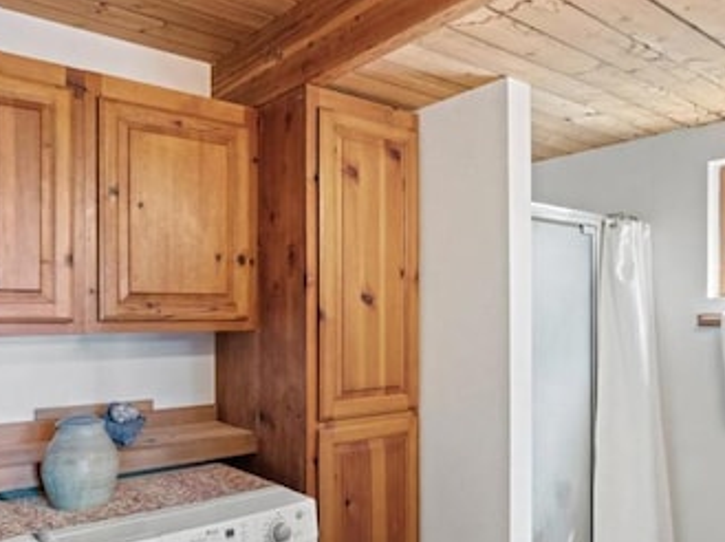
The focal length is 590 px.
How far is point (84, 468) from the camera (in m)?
1.565
